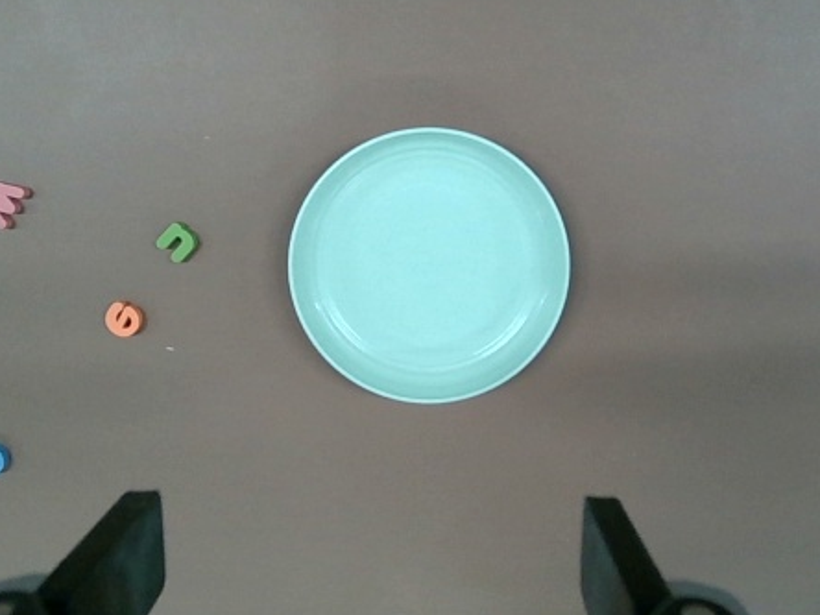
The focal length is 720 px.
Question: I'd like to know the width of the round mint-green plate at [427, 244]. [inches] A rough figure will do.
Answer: 8 in

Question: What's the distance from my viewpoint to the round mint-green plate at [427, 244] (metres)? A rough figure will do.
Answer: 0.52 m

